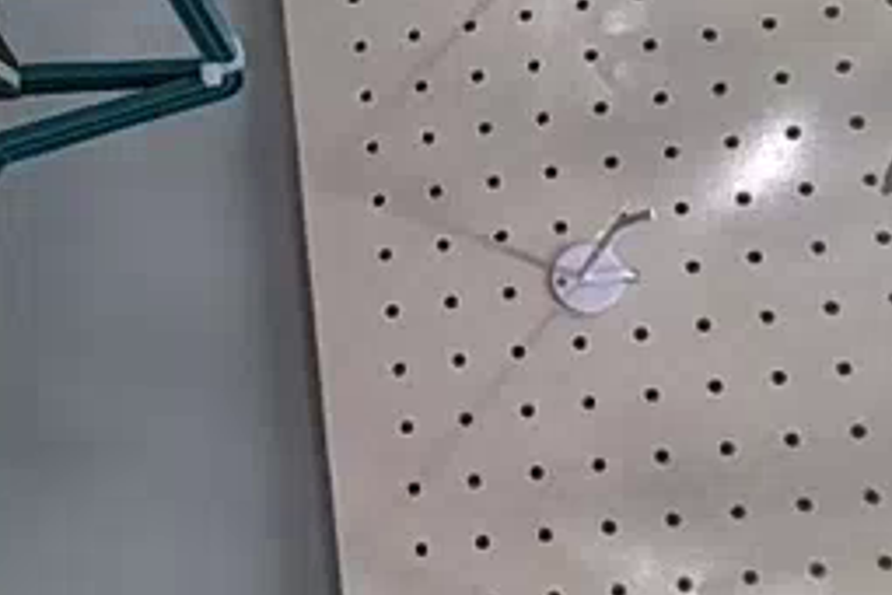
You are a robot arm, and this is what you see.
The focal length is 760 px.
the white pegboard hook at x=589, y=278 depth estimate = 36.0 centimeters
